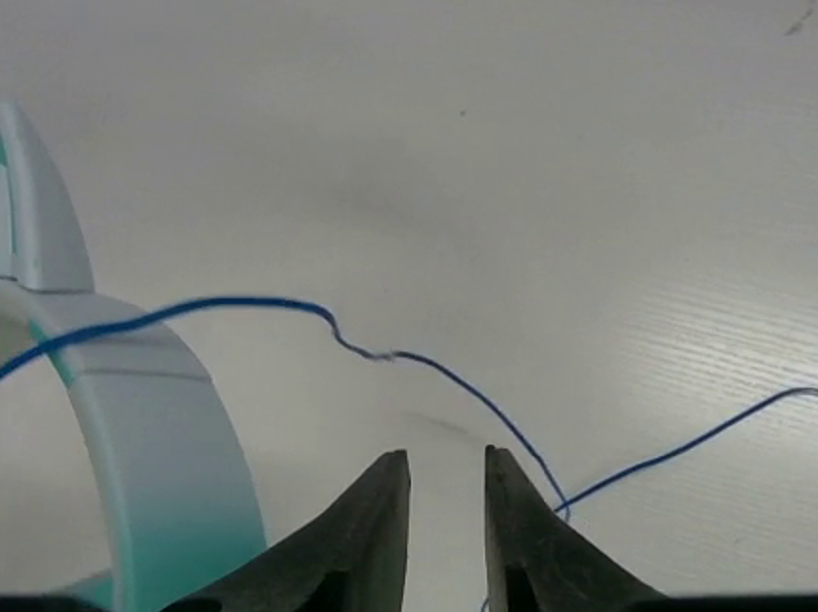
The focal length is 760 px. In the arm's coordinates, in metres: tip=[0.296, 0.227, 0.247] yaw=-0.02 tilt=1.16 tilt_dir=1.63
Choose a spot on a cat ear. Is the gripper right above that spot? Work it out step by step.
Cat ear: at (18, 232)
Where the gripper would land: (549, 534)
Error right in the image: about -0.086 m
Error up in the image: about 0.049 m
Image right, in the arm's axes = (cos(yaw), sin(yaw)) = (cos(-0.02), sin(-0.02)) = (1.000, -0.020)
Image up, in the arm's axes = (-sin(yaw), cos(yaw)) = (0.020, 1.000)
Move = error right * image right + error up * image up = -0.086 * (1.000, -0.020) + 0.049 * (0.020, 1.000) = (-0.085, 0.051) m
Target = tip + move = (0.296, 0.227) + (-0.085, 0.051) = (0.211, 0.278) m
Length of the move = sqrt((-0.085)^2 + 0.051^2) = 0.099 m
Lined up (within 0.02 m)? 0.099 >= 0.02, so no
